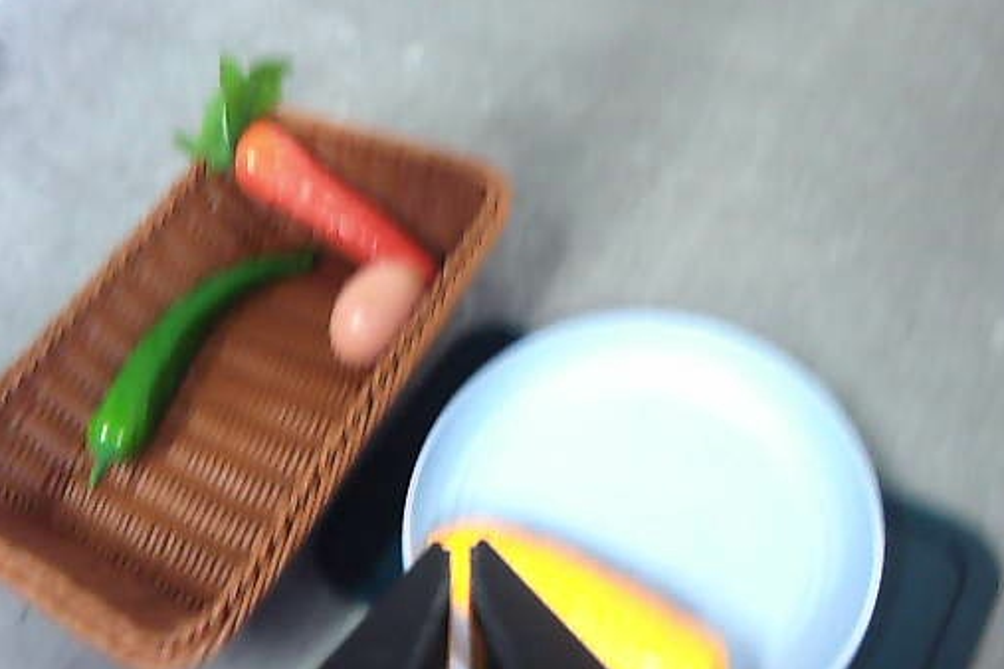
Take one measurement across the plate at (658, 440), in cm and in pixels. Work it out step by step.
Real span ≈ 20.0 cm
Edge pixels: (470, 380), (866, 626)
Apparent span = √((866 - 470)² + (626 - 380)²) = 466 px
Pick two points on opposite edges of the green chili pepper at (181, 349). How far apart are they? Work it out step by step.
Real span ≈ 14.8 cm
Edge pixels: (88, 449), (269, 256)
Apparent span = √((269 - 88)² + (449 - 256)²) = 265 px
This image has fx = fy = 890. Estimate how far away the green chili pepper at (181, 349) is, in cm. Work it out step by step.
Distance from the camera = focal length · real span / apparent span = 890 · 14.8 / 265 = 49.7 cm
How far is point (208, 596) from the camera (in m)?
0.43
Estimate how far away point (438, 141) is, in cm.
59.7
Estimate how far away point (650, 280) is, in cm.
49.6
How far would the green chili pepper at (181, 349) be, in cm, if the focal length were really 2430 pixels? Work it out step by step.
Distance from the camera = focal length · real span / apparent span = 2430 · 14.8 / 265 = 135.7 cm
